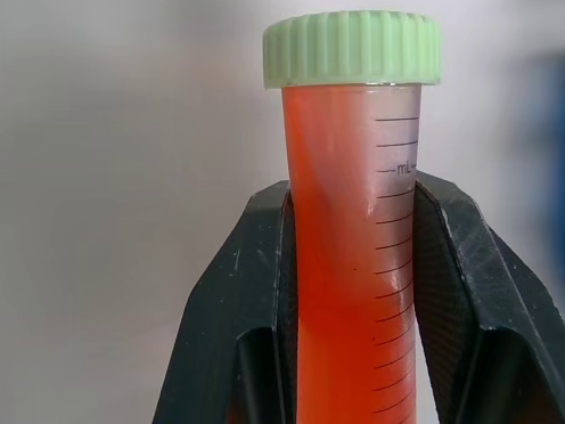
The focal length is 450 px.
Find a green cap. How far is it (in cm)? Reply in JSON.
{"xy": [368, 47], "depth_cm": 7.3}
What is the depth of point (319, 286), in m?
0.08
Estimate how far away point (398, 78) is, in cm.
7.5
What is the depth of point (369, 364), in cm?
8.3
